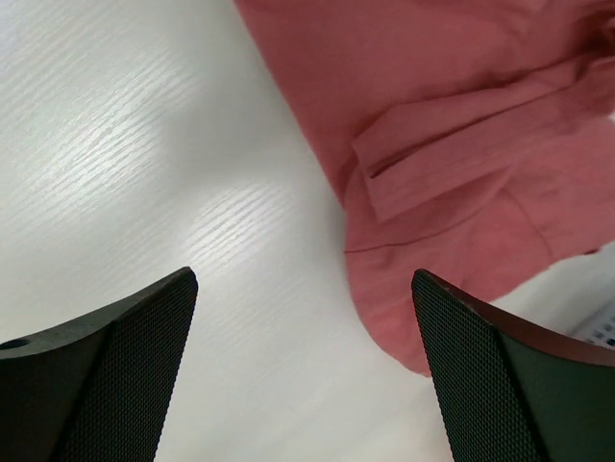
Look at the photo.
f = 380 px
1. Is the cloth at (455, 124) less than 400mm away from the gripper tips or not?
yes
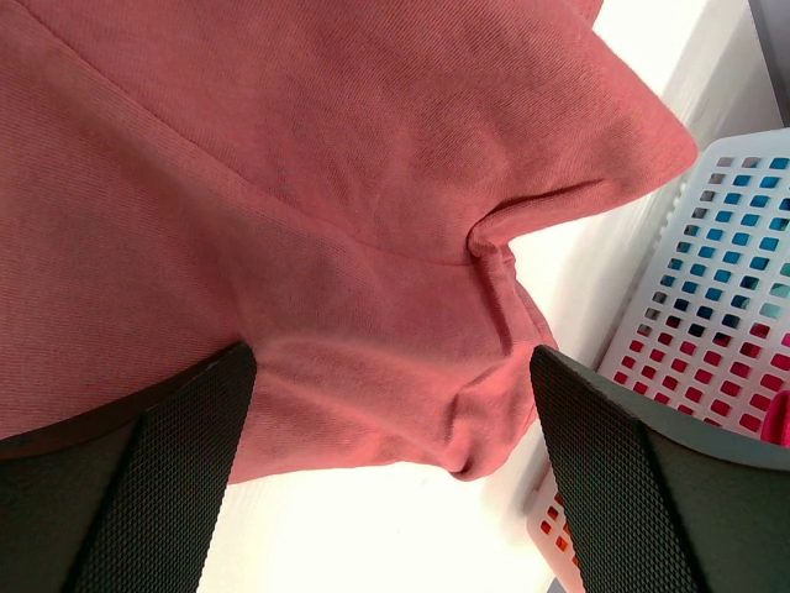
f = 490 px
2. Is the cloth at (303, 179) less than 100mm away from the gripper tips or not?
yes
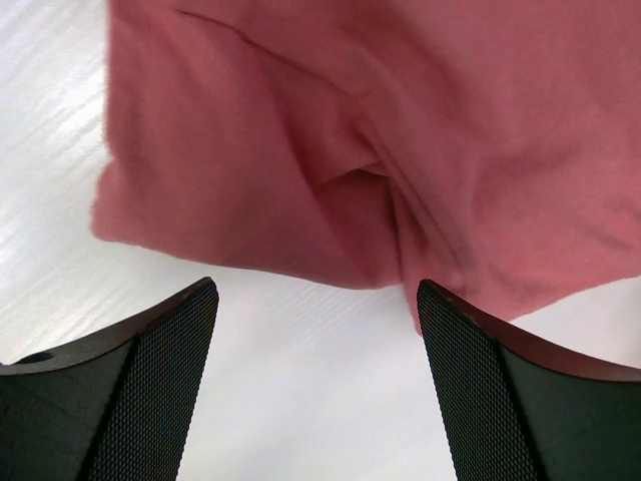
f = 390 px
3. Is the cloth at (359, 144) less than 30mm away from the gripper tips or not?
no
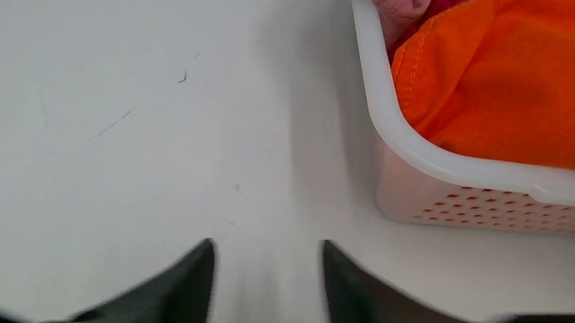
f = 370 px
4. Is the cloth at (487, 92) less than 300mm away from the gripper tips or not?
yes
